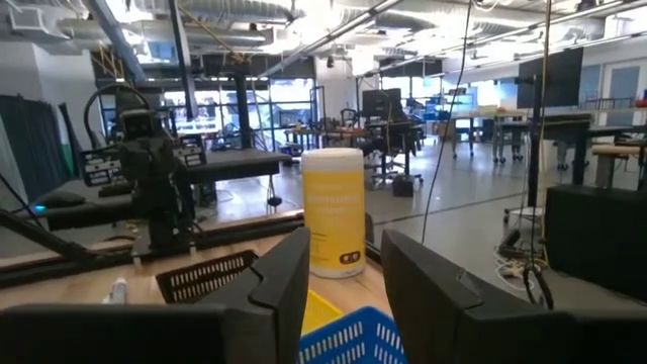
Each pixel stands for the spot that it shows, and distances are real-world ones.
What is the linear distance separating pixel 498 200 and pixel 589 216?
7.189ft

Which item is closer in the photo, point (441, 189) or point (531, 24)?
point (441, 189)

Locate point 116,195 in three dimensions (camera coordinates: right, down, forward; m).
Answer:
(-0.623, 0.034, 0.994)

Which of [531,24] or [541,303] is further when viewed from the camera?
[531,24]

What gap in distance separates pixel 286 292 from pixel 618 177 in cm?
324.2

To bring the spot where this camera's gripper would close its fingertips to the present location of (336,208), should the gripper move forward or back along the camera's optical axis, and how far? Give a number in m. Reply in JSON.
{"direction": "forward", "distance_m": 0.426}

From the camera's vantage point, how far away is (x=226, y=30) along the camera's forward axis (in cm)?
474.4

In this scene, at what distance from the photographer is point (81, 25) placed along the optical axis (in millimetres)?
4050

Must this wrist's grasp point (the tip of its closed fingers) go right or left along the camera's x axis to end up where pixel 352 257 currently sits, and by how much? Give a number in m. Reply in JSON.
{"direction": "right", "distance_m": 0.043}

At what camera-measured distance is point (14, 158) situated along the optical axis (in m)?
4.06

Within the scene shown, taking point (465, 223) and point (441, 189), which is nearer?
point (465, 223)

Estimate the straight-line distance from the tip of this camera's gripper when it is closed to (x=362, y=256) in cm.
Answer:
48.5

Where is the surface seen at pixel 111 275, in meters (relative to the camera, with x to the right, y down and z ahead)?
(-0.394, 0.171, 0.613)

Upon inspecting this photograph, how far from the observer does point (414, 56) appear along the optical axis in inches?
211.50

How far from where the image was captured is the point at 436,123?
5514 mm

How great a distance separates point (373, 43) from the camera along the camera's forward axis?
17.344 feet

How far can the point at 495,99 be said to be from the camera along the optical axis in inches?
206.19

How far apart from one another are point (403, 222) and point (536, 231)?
3.749 feet

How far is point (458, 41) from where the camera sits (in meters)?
5.43

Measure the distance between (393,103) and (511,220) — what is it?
192.3cm

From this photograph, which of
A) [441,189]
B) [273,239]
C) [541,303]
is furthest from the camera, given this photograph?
[441,189]

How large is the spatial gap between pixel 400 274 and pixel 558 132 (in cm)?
321.5

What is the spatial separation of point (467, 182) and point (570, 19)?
9.285 feet

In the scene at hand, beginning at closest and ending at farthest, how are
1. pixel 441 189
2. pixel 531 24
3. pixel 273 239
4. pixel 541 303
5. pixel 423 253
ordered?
pixel 423 253
pixel 273 239
pixel 541 303
pixel 441 189
pixel 531 24

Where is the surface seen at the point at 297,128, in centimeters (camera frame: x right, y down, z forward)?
(-34.8, -83.3, 491.3)

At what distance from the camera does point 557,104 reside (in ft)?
8.22

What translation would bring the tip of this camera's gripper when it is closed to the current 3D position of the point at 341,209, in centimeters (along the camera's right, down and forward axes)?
(2.2, 2.2, 42.7)
